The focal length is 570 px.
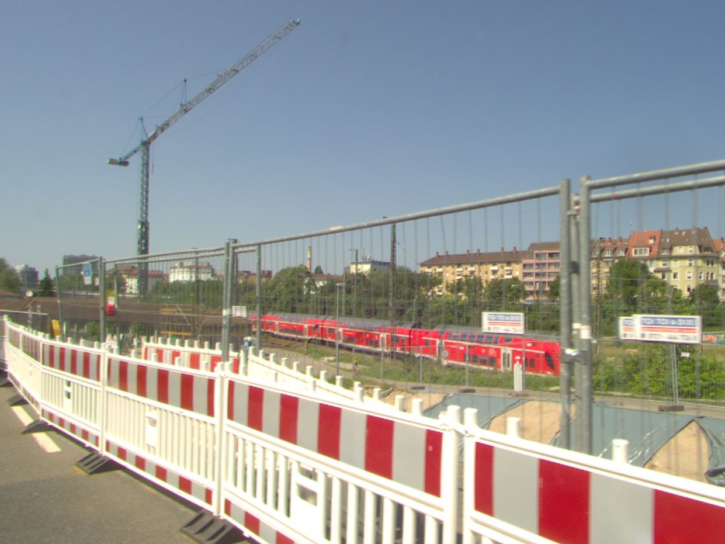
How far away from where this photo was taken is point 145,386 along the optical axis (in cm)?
484

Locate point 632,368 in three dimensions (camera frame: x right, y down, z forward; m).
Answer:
(10.90, 3.73, 22.40)

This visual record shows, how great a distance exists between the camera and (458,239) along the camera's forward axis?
2.84 meters

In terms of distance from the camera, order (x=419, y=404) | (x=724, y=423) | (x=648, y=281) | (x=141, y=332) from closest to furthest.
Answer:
(x=648, y=281), (x=141, y=332), (x=724, y=423), (x=419, y=404)

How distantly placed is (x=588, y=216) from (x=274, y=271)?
273 cm

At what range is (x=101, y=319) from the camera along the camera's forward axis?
767cm

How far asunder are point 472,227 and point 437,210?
275 mm

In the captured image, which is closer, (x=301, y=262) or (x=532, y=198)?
(x=532, y=198)

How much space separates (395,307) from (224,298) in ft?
181

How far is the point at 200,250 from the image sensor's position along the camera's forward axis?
5.48 m

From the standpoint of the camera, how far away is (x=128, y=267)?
23.4 ft

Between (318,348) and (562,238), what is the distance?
231 ft

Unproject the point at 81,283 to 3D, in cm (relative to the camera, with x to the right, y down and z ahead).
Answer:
(-408, 17, 864)

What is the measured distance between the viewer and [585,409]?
1603 centimetres

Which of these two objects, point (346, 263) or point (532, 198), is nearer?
point (532, 198)

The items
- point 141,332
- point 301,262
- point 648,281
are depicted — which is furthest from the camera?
point 141,332

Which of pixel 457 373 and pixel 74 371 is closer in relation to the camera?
pixel 74 371

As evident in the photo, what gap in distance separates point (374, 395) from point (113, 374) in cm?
2061

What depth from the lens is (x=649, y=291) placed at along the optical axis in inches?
81.9

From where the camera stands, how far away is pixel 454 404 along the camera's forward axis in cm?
2176

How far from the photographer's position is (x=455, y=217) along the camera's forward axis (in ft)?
9.06

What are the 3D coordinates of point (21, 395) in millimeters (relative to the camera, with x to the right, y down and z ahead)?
(-5036, 1769, 8763)

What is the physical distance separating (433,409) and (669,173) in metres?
20.8
